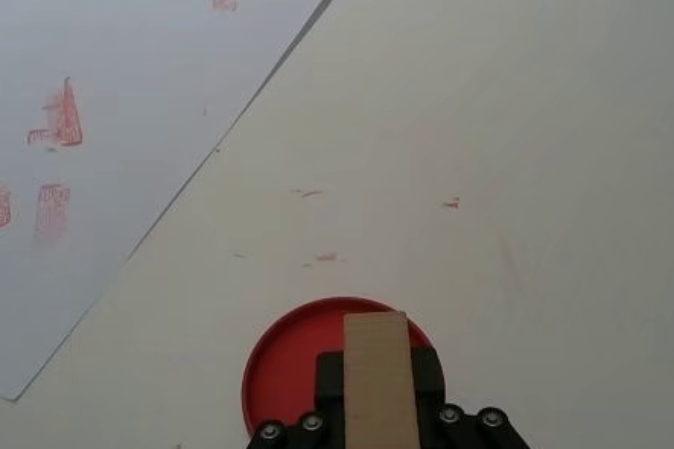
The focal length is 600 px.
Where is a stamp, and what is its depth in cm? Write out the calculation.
Position in the image: (378, 373)
Opposite edges: (344, 403), (414, 398)
Apparent span = √((414 - 344)² + (403 - 398)²) = 70 px
Actual span ≈ 1.7 cm
Depth = focal length × actual span / apparent span = 600 × 1.7 / 70 = 14.6 cm
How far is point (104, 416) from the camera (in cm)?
19.1
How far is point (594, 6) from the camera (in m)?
0.351
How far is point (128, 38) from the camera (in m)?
0.314
